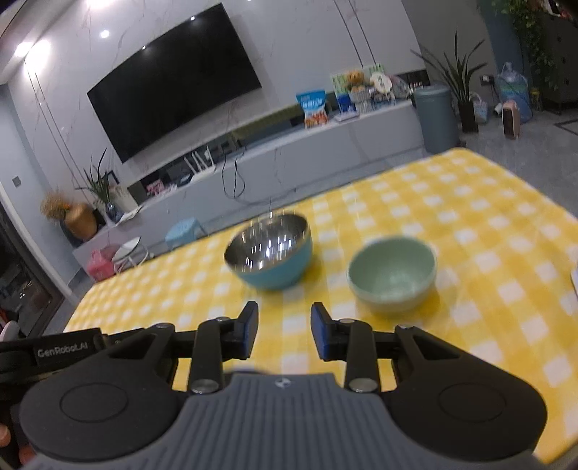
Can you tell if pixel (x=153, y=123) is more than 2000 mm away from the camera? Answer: no
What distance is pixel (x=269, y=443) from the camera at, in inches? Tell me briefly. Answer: In this image, the depth of pixel (x=269, y=443) is roughly 1.6 in.
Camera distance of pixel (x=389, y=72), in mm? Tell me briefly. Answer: Looking through the camera, pixel (x=389, y=72) is about 1437 mm away.
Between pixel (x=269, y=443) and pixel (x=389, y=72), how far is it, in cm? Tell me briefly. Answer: The segment joining pixel (x=389, y=72) and pixel (x=269, y=443) has a length of 195.5 cm.
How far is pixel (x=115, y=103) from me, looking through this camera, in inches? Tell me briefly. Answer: The camera is separated from pixel (x=115, y=103) by 57.0 in.
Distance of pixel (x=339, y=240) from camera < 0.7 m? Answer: yes
